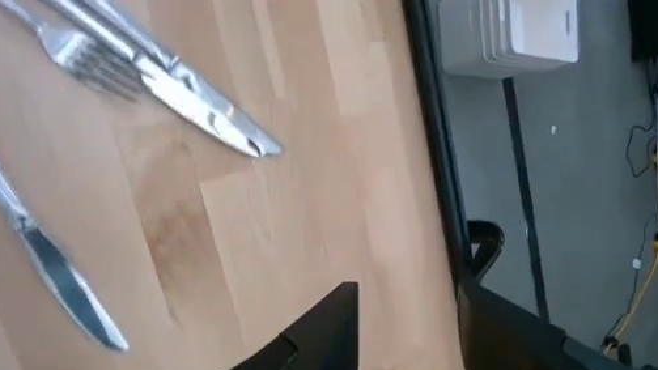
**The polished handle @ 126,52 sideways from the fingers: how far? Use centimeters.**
left by 18.3

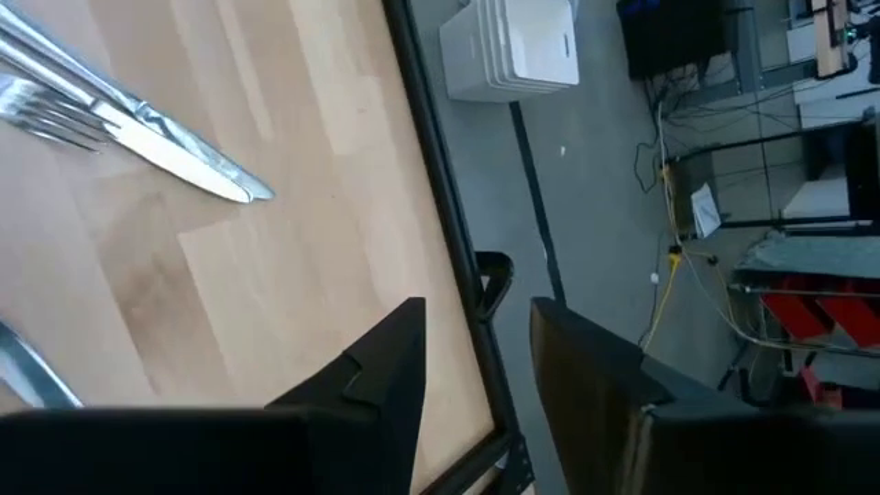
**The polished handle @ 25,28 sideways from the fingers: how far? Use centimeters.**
left by 25.8

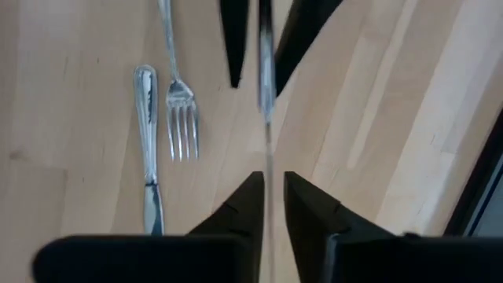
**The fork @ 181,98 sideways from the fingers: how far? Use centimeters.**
left by 7.4

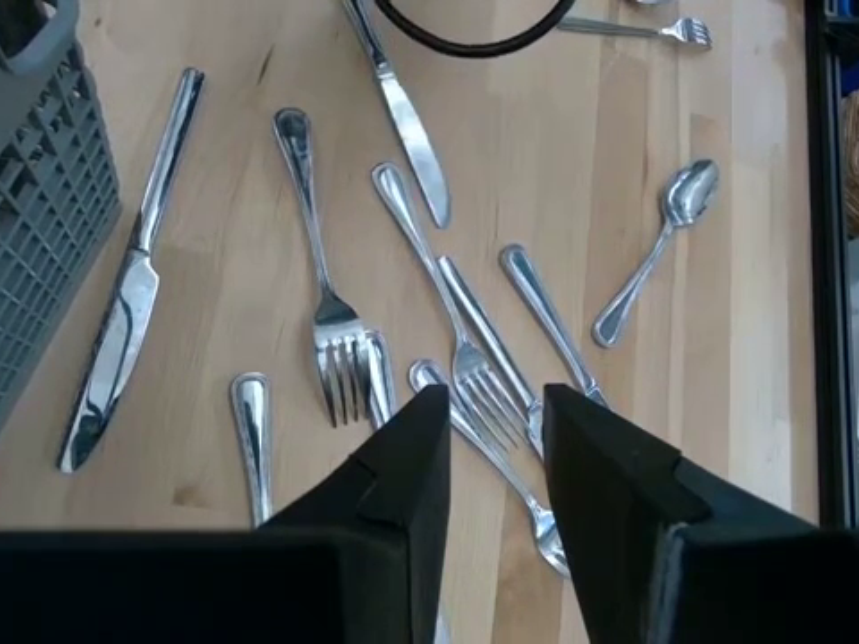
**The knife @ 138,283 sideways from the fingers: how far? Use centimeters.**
left by 16.5

